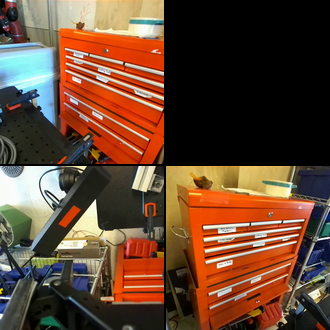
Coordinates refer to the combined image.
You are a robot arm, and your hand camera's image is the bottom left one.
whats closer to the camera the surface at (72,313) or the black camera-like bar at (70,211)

The surface at (72,313) is the nearer one.

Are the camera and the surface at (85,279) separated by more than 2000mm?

No.

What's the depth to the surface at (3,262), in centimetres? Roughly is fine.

It's about 102cm away.

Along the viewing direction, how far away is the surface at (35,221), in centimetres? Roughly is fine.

About 146cm.

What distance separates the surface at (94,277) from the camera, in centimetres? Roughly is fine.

88cm.

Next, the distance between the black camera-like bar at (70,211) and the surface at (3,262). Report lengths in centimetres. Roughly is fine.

~89cm

